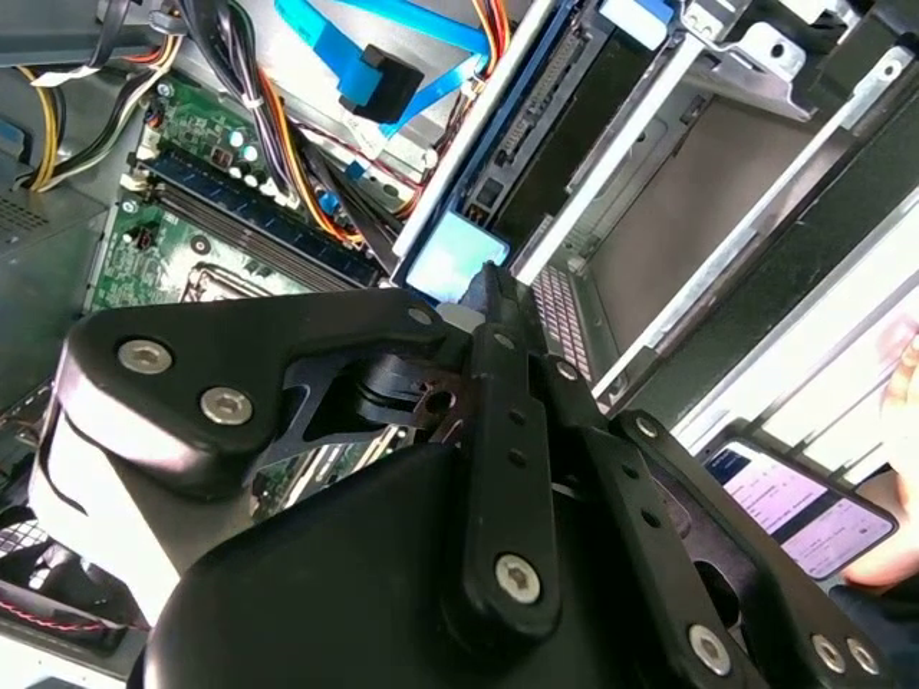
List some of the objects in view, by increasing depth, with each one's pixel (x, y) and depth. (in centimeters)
- blue flat cable: [358, 81], 11.8 cm
- blue flat cable: [454, 79], 23.7 cm
- yellow wire: [293, 161], 25.4 cm
- black cable bundle: [129, 88], 28.9 cm
- yellow wire: [48, 161], 29.7 cm
- green motherboard: [194, 121], 30.0 cm
- green motherboard: [152, 256], 34.0 cm

